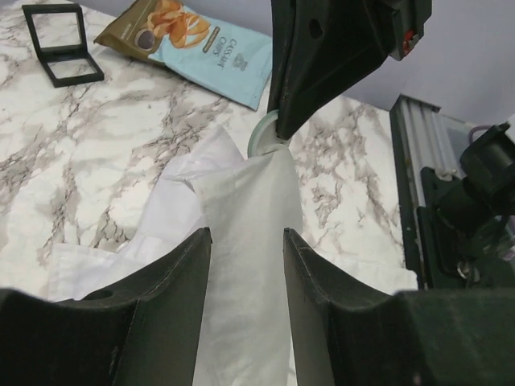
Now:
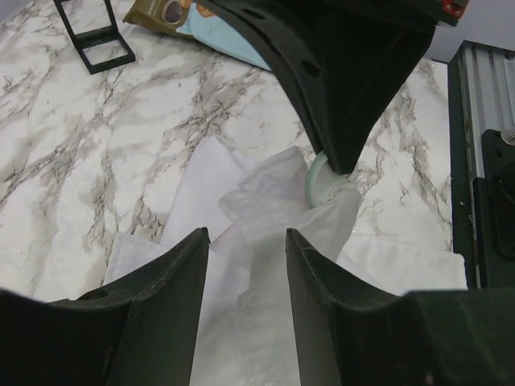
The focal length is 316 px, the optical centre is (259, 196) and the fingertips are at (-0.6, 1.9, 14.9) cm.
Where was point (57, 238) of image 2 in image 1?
[6, 250]
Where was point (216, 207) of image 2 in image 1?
[189, 220]
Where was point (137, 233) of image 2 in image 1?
[101, 247]
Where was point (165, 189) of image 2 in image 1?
[133, 204]
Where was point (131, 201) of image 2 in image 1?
[95, 214]
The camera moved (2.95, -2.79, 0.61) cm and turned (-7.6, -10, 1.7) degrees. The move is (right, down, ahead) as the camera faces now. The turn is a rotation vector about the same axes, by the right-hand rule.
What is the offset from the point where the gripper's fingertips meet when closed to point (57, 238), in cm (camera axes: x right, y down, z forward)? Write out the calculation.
In image 1: (6, 250)
Lens distortion: small
Without the rotation = (6, 250) rotated by (7.6, 10, -1.7) degrees = (90, 210)
Shift in x = 90 − 57 = 33 px
Pixels from centre = 90 − 259 = -169 px
Depth = (focal length × move right − pixels from centre × move ahead) ÷ shift = (316 × 2.95 − (-169) × 0.61) ÷ 33 = (932.2 − (-103.09)) ÷ 33 = 1035.29 ÷ 33 = 31.4 cm
Right of the camera ≈ -20.3 cm
Down from the camera ≈ 4.2 cm
Offset = (right, down, depth) − fingertips = (-20.3, 4.2, 31.4) − (-0.6, 1.9, 14.9) = (-19.7, 2.3, 16.5) cm
Between the fingers? no
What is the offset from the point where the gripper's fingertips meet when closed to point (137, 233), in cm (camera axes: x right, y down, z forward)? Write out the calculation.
In image 1: (101, 247)
Lens distortion: small
Without the rotation = (101, 247) rotated by (7.6, 10, -1.7) degrees = (167, 206)
Shift in x = 167 − 137 = 30 px
Pixels from centre = 167 − 259 = -92 px
Depth = (focal length × move right − pixels from centre × move ahead) ÷ shift = (316 × 2.95 − (-92) × 0.61) ÷ 30 = (932.2 − (-56.12)) ÷ 30 = 988.32 ÷ 30 = 32.9 cm
Right of the camera = (x − centre x) × depth ÷ focal length = (137 − 259) × 32.9 ÷ 316 = -12.7 cm
Down from the camera = (y − centre y) × depth ÷ focal length = (233 − 196) × 32.9 ÷ 316 = 3.9 cm
Offset = (right, down, depth) − fingertips = (-12.7, 3.9, 32.9) − (-0.6, 1.9, 14.9) = (-12.1, 2.0, 18.0) cm
Between the fingers? no
